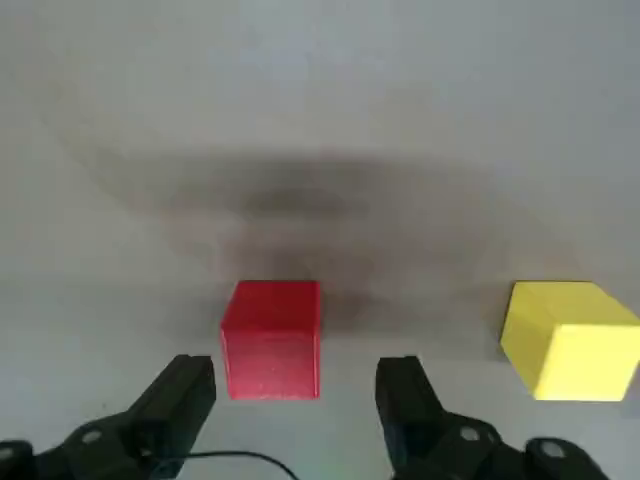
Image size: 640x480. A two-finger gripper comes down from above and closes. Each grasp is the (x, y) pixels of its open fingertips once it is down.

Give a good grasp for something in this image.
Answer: [[215, 329], [338, 331]]

